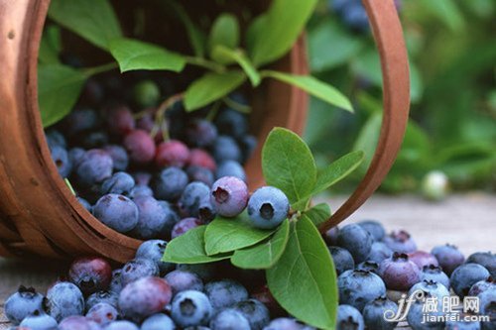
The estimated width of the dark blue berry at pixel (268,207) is 15 mm.
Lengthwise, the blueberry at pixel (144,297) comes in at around 17 mm.
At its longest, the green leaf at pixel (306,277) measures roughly 33 mm.
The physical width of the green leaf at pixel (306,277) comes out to 21 mm.
